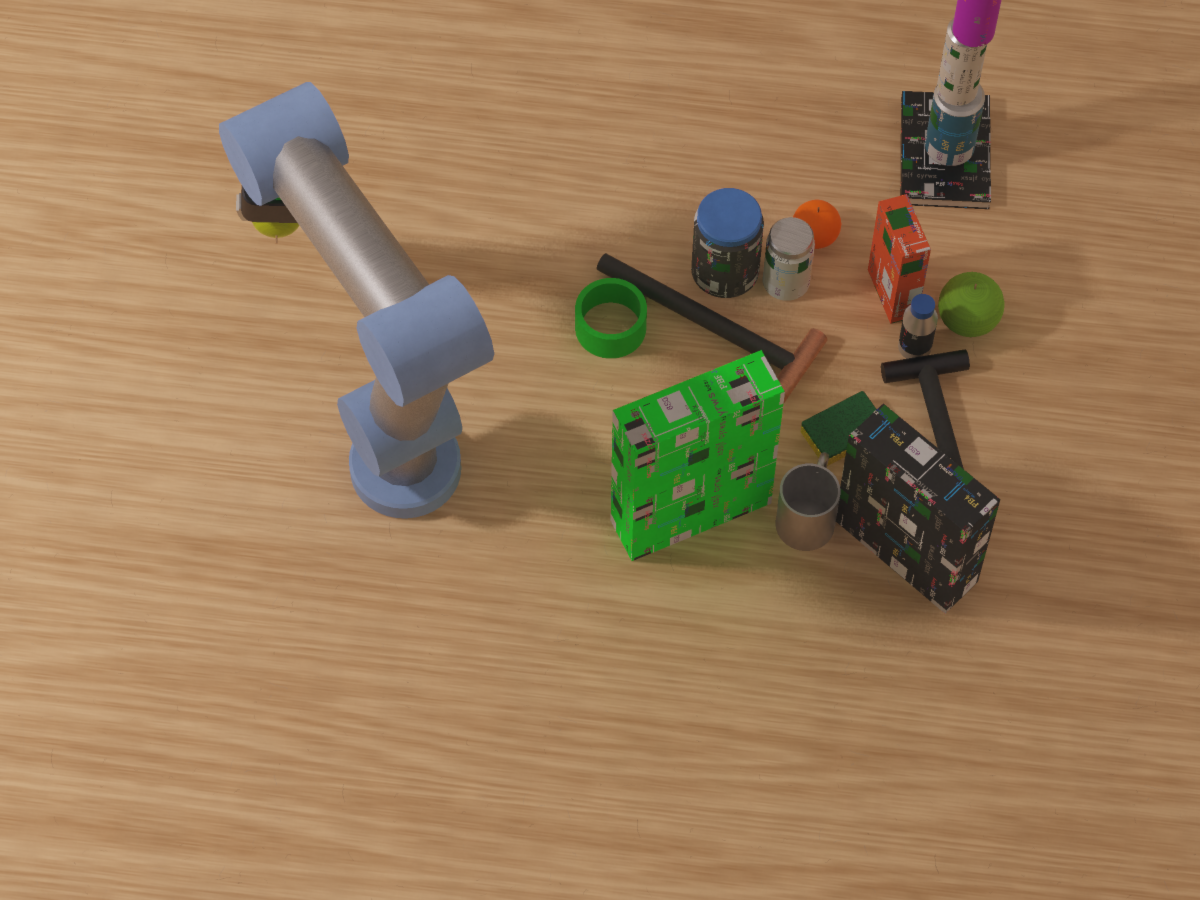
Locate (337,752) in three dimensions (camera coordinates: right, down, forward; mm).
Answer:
(-314, 361, 3491)

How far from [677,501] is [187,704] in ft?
2.097

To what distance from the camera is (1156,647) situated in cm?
356.2

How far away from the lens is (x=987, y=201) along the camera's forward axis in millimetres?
3847

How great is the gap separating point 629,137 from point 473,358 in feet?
2.596

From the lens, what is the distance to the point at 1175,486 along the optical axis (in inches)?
144.37

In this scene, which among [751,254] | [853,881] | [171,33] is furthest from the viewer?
[171,33]

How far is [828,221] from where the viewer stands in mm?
3786

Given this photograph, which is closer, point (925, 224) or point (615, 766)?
point (615, 766)

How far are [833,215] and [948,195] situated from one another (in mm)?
170

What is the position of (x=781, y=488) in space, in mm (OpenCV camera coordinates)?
(221, 47, 3559)

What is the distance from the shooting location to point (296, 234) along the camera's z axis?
3.838m

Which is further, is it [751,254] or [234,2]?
[234,2]

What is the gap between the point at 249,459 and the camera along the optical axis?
3.679 meters

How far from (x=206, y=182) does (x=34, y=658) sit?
2.331ft

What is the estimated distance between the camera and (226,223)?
3846 mm

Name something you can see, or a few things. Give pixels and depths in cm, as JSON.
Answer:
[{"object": "can", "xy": [959, 70], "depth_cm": 369.9}]

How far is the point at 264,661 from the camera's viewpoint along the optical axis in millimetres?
3547
